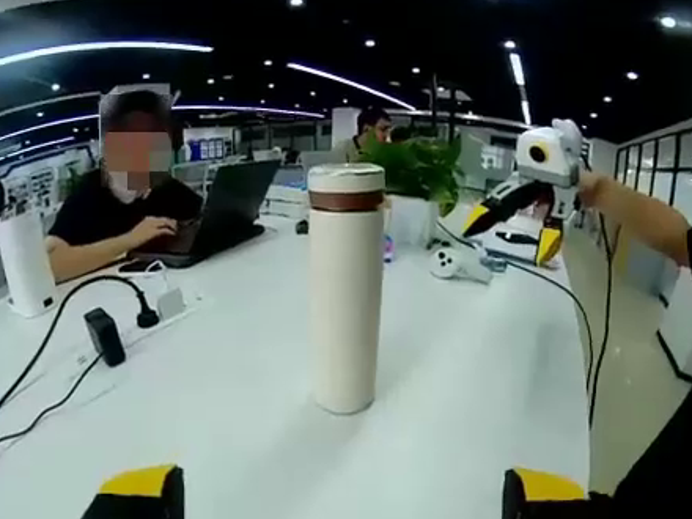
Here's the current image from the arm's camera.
- the spot at pixel column 315, row 134/the spot at pixel column 477, row 293 farther from lens: The spot at pixel column 315, row 134.
- est. distance the spot at pixel column 315, row 134 to the spot at pixel column 450, row 227: 201.8 in.
- measured depth of the spot at pixel column 450, row 227: 44.3 in.
